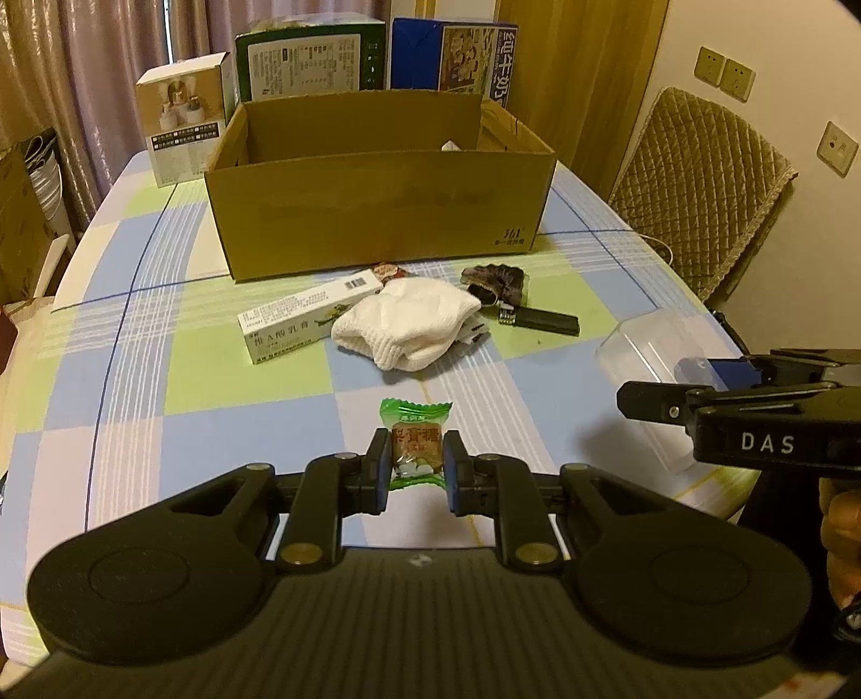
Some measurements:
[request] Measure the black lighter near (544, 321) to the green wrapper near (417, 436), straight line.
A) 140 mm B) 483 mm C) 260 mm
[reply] C
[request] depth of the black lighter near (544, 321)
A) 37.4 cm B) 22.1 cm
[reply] A
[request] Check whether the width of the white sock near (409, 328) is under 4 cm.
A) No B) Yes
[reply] A
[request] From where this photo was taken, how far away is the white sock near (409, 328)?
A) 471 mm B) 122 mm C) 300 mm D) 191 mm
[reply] C
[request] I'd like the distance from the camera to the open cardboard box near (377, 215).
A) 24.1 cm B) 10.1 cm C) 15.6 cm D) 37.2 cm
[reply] D
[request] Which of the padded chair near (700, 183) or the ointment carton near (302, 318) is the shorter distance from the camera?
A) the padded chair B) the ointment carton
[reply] B
